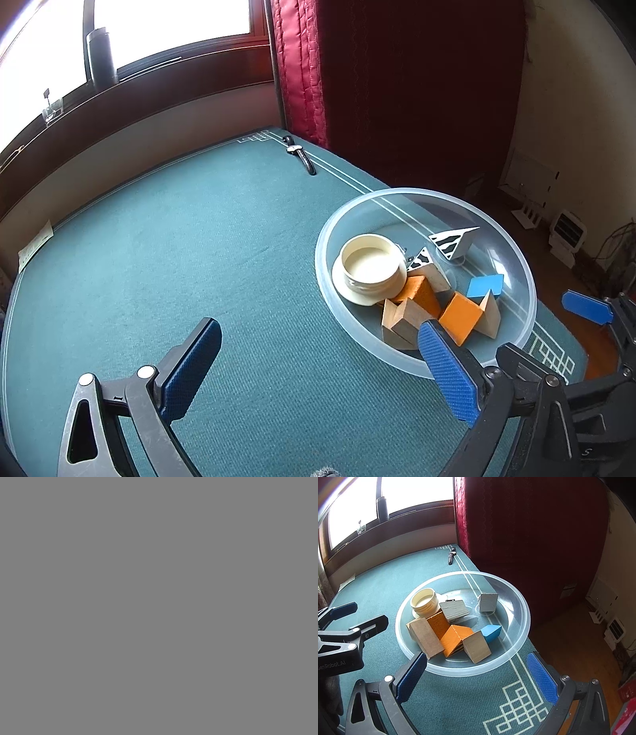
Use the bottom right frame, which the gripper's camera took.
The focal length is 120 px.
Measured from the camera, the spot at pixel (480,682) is 5.8 inches away.
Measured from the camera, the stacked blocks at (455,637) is 6.4 inches away.
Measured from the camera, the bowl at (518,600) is 8.2 inches away.
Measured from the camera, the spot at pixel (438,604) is 8.1 inches away.
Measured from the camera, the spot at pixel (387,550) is 18.7 inches away.
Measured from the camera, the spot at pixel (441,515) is 18.4 inches away.
